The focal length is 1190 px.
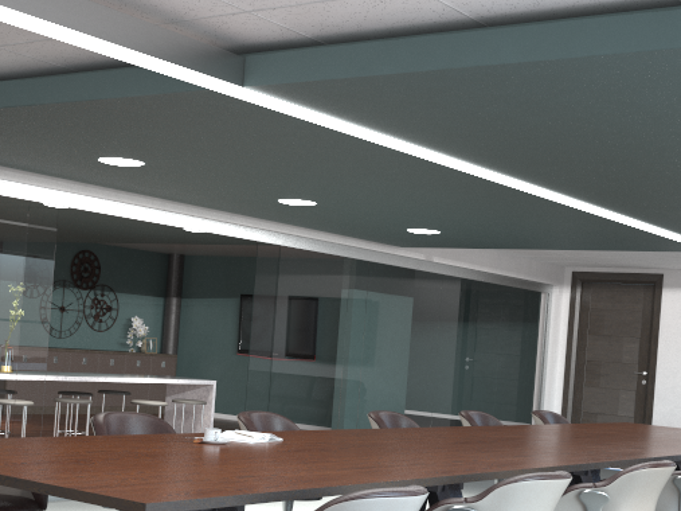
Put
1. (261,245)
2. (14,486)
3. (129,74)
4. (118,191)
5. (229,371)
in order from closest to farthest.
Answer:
1. (14,486)
2. (129,74)
3. (118,191)
4. (261,245)
5. (229,371)

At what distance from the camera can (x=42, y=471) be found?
3.40 meters

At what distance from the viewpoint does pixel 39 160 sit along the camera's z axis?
6.63 m

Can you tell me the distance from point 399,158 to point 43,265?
9.25 ft

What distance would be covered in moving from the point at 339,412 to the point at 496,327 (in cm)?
288

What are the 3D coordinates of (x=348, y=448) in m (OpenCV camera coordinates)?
(0.03, 0.81, 4.96)

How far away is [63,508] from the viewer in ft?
23.5

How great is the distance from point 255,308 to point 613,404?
215 inches

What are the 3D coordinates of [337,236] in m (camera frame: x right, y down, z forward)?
(-0.02, -0.16, 9.87)

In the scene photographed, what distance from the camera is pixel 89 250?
15530 mm

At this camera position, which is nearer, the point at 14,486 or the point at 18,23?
the point at 14,486

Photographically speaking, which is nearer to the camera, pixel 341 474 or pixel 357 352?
pixel 341 474

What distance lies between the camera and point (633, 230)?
7996 mm

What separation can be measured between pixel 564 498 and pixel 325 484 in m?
1.60

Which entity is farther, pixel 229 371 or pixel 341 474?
pixel 229 371

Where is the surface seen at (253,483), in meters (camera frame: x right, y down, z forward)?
(-0.26, 0.68, 3.51)

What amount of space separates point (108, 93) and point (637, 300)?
9357mm

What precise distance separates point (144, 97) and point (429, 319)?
6.95m

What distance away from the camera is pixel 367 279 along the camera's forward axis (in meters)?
10.4

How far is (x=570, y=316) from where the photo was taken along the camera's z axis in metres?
13.4

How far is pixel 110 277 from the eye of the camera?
1587cm

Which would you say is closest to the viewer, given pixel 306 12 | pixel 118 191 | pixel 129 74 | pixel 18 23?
pixel 18 23

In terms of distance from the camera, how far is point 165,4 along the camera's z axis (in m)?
3.90
